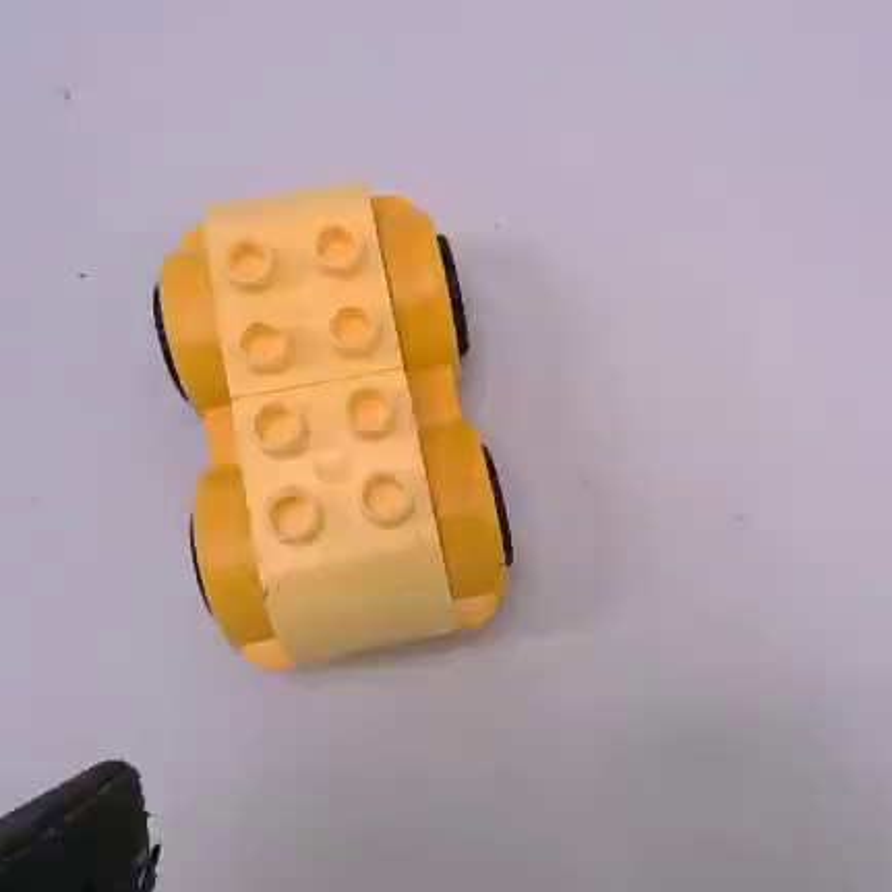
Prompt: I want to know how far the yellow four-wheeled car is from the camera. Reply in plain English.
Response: The yellow four-wheeled car appears at a camera distance of 14.6 centimeters.

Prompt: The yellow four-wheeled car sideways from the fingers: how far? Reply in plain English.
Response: The lateral offset of the yellow four-wheeled car from the gripper fingertips is 3.6 centimeters to the left.

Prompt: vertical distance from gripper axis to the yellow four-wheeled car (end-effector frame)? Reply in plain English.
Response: The up/down move of the end effector in its own frame that lines it up with the yellow four-wheeled car is 2.4 centimeters up.

